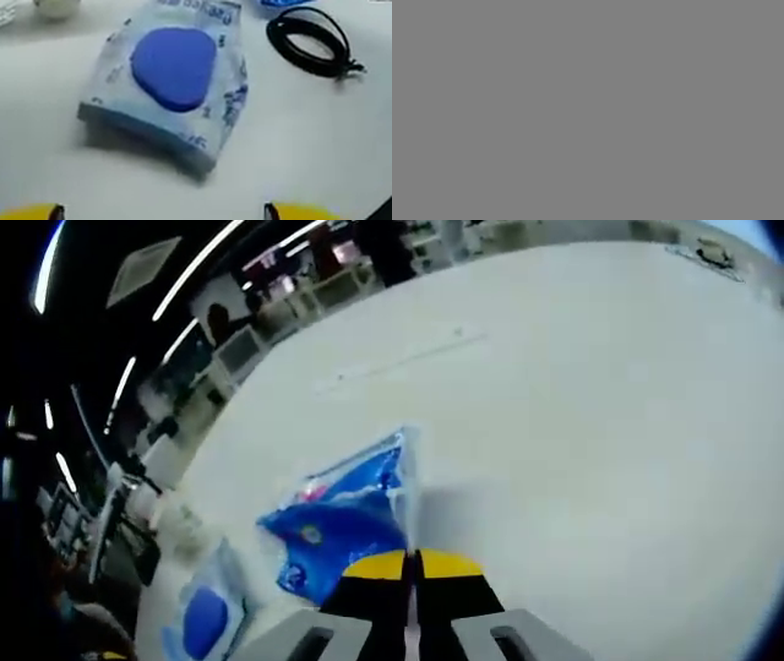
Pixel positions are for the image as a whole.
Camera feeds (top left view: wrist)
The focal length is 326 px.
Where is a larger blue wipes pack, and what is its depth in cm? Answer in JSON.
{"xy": [171, 73], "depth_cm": 27.5}
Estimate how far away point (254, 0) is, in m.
0.436
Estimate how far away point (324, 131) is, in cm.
26.7
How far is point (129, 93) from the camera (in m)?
0.248
